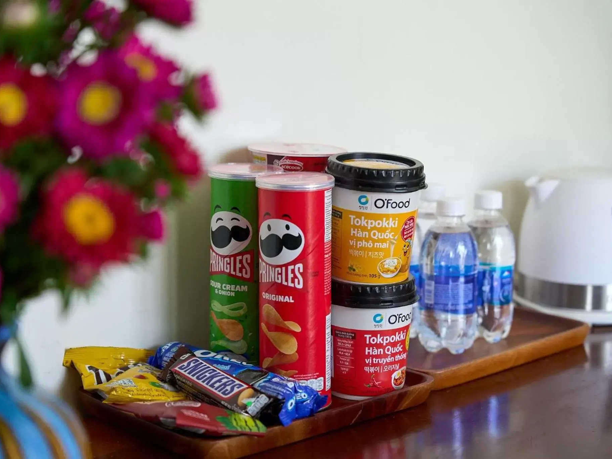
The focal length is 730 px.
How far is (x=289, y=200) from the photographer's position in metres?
0.79

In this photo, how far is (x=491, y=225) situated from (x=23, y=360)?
3.05 feet

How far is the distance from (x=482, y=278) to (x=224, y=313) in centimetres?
47

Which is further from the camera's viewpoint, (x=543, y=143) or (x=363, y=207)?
(x=543, y=143)

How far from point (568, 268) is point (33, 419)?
1.08 meters

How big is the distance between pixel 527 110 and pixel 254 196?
84 cm

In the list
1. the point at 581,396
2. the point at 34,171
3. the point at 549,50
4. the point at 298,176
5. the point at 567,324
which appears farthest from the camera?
the point at 549,50

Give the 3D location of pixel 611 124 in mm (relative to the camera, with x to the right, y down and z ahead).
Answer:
(720, -247, 1733)

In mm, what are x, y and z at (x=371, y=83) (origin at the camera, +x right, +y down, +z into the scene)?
(103, -231, 1159)

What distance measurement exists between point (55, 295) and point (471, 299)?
23.5 inches

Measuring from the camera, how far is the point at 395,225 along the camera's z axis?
0.86 m

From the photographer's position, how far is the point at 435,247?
112 cm

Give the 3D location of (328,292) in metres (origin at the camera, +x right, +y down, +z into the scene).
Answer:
(0.03, 0.07, 0.84)

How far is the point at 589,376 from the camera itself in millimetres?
1078

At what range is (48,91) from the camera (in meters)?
0.37

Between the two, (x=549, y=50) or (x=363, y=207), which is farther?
(x=549, y=50)

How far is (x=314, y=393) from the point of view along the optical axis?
80 centimetres

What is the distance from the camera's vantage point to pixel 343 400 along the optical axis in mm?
883

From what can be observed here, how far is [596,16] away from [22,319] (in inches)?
53.8

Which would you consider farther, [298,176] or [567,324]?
[567,324]

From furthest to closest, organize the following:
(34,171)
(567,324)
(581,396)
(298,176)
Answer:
(567,324) → (581,396) → (298,176) → (34,171)

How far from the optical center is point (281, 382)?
789 millimetres

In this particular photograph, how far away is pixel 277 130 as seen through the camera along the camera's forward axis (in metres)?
1.05
